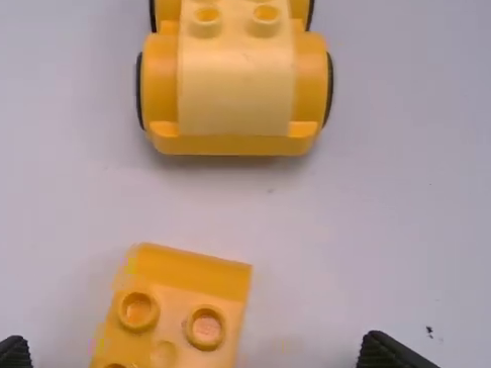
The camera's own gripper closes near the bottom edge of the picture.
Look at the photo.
- What lateral offset separates the studded block from the gripper's fingertips?
- left: 7 mm
